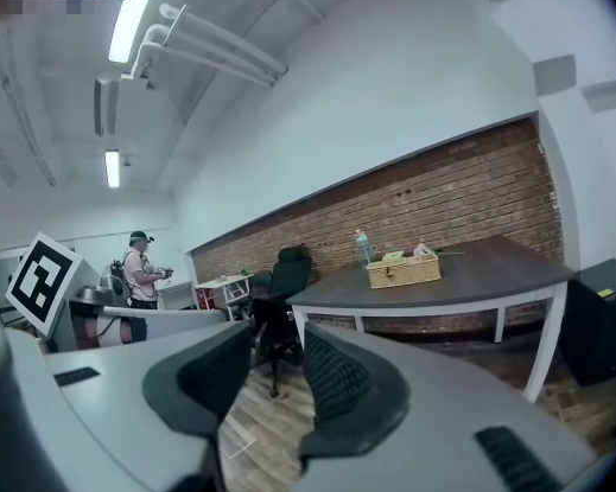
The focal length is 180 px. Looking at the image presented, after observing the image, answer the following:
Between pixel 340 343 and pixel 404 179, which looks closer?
pixel 340 343

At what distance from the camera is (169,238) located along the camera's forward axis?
3.607 meters

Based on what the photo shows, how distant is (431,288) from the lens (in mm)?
642

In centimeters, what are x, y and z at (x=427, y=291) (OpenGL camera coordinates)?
(46.2, -17.3, -63.4)

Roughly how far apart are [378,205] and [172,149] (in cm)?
337.4

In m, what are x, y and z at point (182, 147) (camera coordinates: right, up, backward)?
(-2.174, 1.749, -2.427)

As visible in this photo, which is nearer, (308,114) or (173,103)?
(308,114)

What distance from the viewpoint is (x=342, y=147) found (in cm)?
130.2

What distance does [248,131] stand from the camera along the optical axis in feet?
6.037

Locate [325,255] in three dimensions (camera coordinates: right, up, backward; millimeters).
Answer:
(172, -91, -1737)

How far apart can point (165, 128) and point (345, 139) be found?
2.703m

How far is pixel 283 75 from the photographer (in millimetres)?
1416

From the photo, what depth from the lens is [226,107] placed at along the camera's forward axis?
6.383 ft

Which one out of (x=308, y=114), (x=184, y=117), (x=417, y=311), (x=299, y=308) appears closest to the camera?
(x=417, y=311)

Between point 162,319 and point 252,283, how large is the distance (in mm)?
2415

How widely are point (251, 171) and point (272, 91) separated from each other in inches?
36.95

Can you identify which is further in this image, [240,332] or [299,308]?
[299,308]

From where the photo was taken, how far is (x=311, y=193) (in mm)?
1550

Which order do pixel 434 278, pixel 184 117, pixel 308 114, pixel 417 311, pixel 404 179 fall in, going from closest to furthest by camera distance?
1. pixel 417 311
2. pixel 434 278
3. pixel 404 179
4. pixel 308 114
5. pixel 184 117

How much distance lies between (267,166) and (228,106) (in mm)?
1294

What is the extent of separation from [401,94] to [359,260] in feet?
4.325

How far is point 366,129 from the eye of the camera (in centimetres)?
117.1

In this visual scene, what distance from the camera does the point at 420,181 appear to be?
116.2 centimetres
